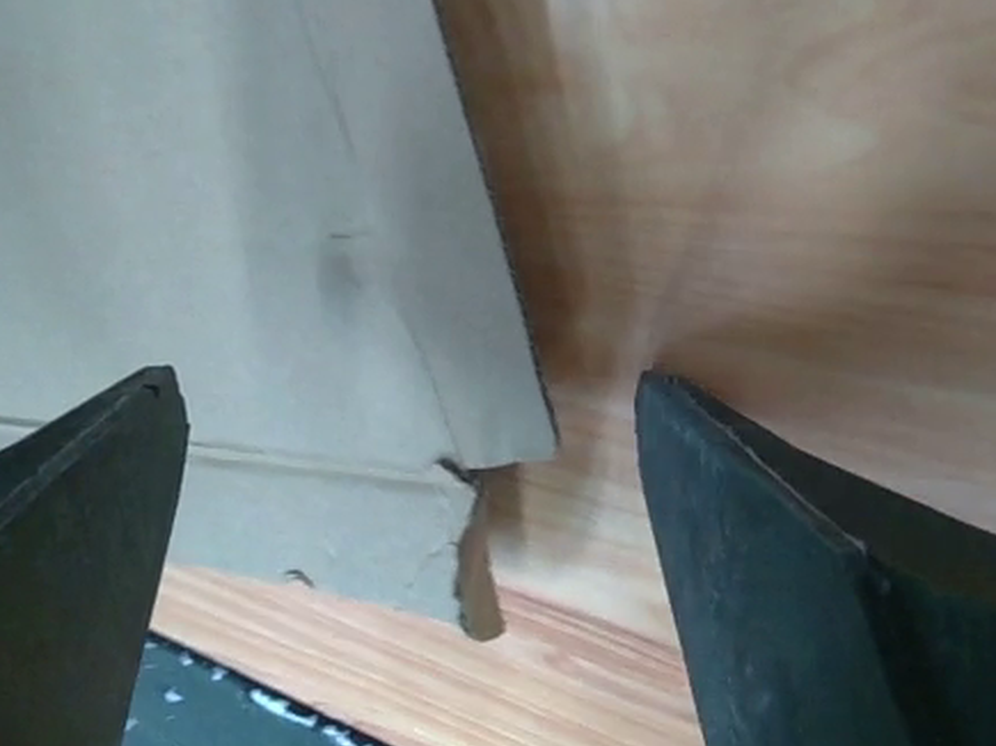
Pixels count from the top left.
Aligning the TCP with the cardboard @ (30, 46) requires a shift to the left.
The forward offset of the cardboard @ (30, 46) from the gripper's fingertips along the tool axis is 6.6 centimeters.
